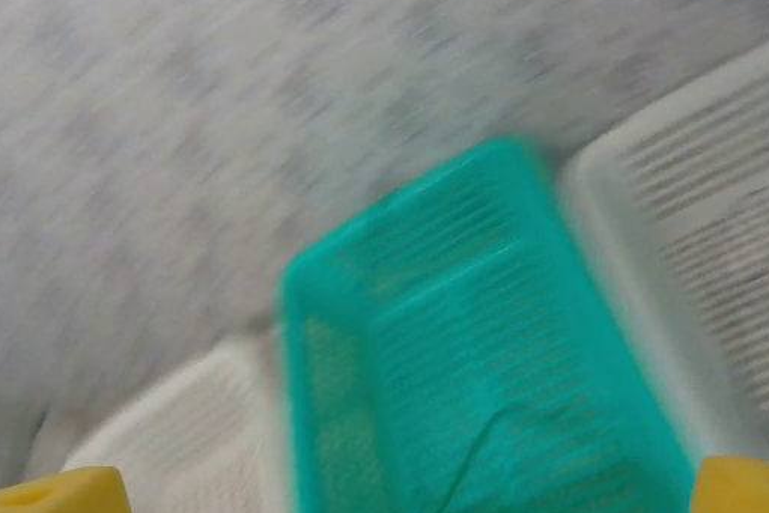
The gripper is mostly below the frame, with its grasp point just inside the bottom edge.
### Is the gap between the fingertips and the teal basket at (477,388) smaller than 100 centimeters?
yes

